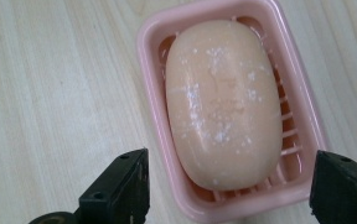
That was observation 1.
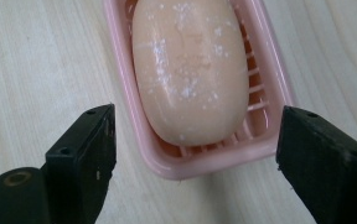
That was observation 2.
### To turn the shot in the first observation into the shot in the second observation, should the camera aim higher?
No

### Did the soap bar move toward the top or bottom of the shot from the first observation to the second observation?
Top

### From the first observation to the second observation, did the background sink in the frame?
No

